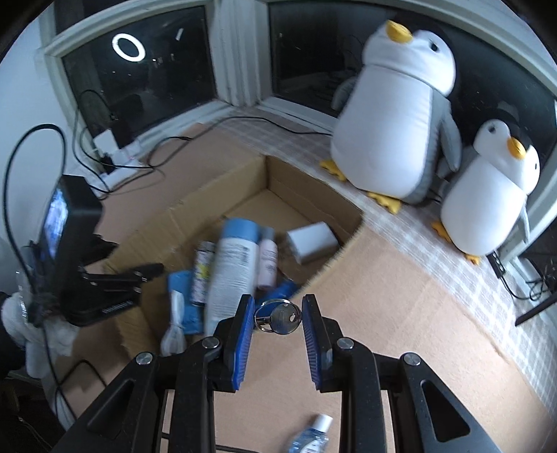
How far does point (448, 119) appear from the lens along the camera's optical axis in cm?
20.2

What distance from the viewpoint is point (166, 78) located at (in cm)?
41.1

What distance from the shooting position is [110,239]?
29.2 cm

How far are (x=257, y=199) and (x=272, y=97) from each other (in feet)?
1.276

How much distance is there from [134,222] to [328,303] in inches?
12.52

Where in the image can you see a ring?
(284, 318)

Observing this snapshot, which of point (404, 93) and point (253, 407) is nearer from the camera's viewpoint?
point (253, 407)

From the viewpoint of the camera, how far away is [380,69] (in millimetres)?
211

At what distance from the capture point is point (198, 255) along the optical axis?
0.806 feet

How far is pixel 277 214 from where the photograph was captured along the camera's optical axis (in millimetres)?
300

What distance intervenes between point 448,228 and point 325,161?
0.234 meters

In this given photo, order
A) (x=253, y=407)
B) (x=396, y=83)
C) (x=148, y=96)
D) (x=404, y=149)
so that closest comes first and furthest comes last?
(x=253, y=407), (x=396, y=83), (x=404, y=149), (x=148, y=96)

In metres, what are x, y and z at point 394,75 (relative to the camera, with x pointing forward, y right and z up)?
(0.200, 0.142, 0.190)

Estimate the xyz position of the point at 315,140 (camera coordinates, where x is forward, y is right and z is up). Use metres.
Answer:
(0.435, 0.077, 0.182)

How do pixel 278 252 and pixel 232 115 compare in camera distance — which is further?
pixel 232 115

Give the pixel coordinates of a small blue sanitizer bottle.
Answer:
(311, 444)

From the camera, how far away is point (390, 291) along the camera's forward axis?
23.2 cm

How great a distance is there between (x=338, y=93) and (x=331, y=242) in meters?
0.257

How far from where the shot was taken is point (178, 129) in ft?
1.584
